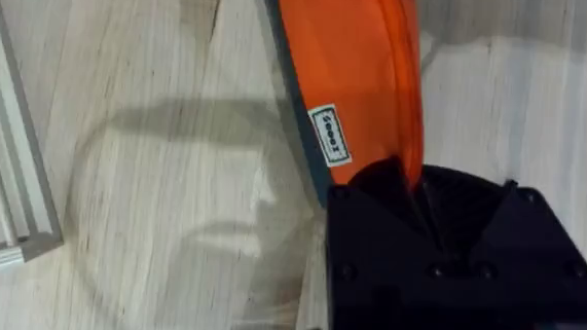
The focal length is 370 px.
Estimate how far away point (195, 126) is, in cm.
26.2
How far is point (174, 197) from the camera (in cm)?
25.8
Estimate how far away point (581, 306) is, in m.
0.093
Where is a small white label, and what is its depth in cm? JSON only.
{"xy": [324, 116], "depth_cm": 22.4}
